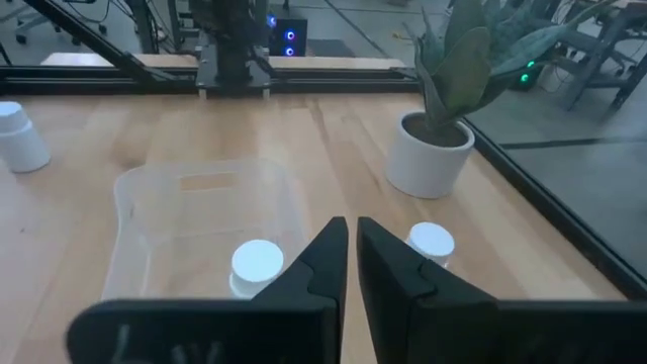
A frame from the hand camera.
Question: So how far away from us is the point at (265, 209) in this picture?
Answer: 34.7 centimetres

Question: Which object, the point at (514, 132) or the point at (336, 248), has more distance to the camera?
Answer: the point at (514, 132)

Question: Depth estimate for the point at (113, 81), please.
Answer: 52.9 centimetres

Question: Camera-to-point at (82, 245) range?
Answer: 30.2 centimetres

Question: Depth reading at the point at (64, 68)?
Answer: 54.0 centimetres

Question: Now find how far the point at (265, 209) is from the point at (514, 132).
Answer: 287.5 centimetres

